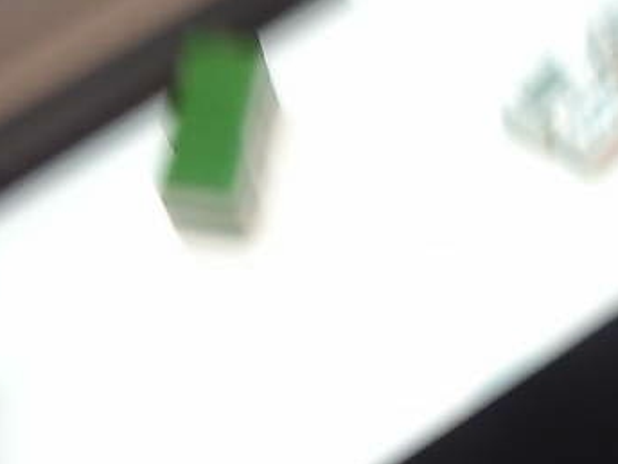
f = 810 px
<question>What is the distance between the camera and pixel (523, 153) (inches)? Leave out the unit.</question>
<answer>19</answer>
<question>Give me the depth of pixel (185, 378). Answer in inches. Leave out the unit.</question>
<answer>17</answer>
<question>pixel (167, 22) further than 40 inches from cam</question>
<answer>nope</answer>
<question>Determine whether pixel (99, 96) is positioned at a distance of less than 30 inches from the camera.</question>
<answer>yep</answer>
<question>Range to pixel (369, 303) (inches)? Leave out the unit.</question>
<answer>17</answer>
